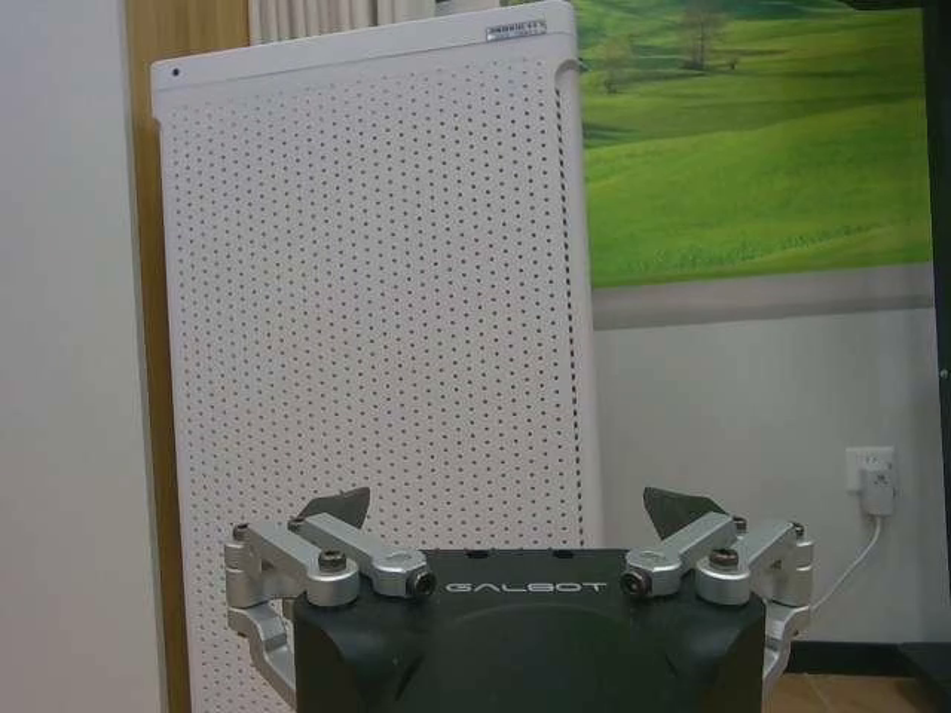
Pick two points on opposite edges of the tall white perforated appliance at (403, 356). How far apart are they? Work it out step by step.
Physical size ≈ 52.9 cm
Edge pixels: (174, 371), (590, 344)
Apparent size = √((590 − 174)² + (371 − 344)²) = 417 px
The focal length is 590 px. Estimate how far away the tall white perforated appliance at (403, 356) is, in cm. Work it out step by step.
Depth = focal length × physical size / apparent size = 590 × 52.9 / 417 = 74.8 cm
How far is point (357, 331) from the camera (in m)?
0.710
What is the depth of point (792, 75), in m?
1.099
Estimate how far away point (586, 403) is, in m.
0.676
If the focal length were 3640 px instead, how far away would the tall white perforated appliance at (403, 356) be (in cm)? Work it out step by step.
Depth = focal length × physical size / apparent size = 3640 × 52.9 / 417 = 461.8 cm
